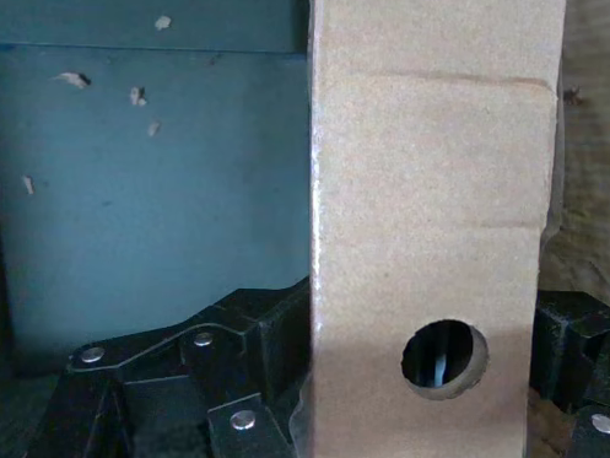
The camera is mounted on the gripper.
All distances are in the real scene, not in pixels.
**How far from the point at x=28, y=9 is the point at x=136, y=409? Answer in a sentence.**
The point at x=136, y=409 and the point at x=28, y=9 sit about 0.230 metres from each other.

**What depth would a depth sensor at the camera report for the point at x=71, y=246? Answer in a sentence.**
The point at x=71, y=246 has a depth from the camera of 0.309 metres.

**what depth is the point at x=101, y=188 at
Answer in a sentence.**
Relative to the camera, the point at x=101, y=188 sits at a depth of 0.302 metres.

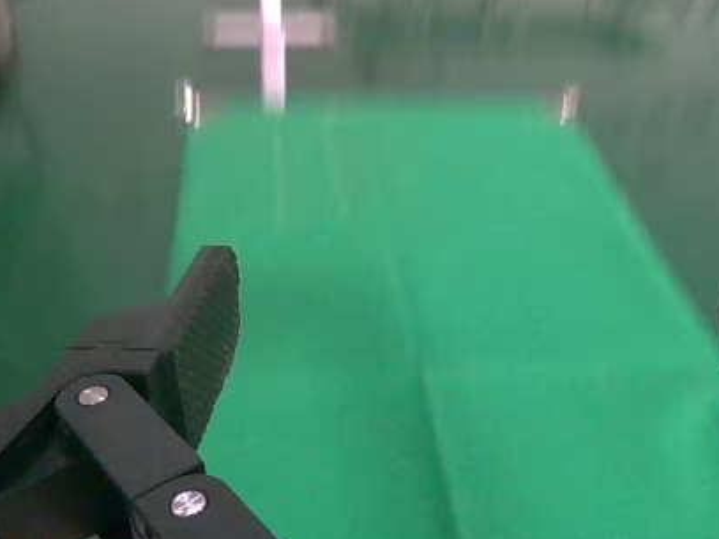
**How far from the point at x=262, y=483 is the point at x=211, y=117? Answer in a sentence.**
The point at x=211, y=117 and the point at x=262, y=483 sit about 0.643 metres from each other.

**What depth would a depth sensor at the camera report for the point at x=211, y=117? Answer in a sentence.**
The point at x=211, y=117 has a depth from the camera of 1.159 metres.

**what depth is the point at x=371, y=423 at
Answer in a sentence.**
Relative to the camera, the point at x=371, y=423 sits at a depth of 0.725 metres.

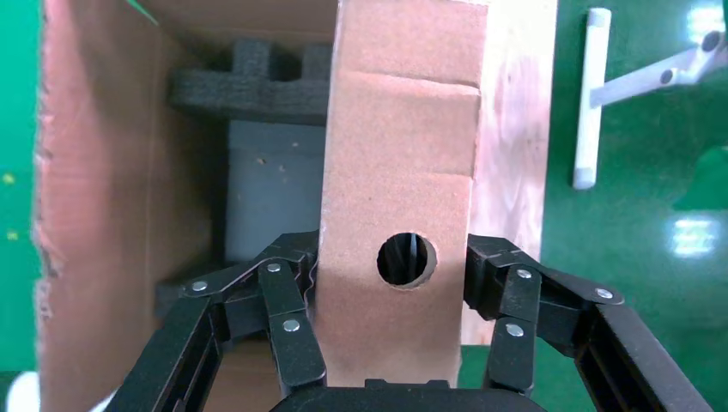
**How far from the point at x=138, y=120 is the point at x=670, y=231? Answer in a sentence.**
The point at x=670, y=231 and the point at x=138, y=120 sit about 1.413 metres from each other.

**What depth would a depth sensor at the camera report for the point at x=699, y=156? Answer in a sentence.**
The point at x=699, y=156 has a depth from the camera of 1.124 metres.

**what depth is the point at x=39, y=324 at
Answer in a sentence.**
Relative to the camera, the point at x=39, y=324 sits at a depth of 0.286 metres.

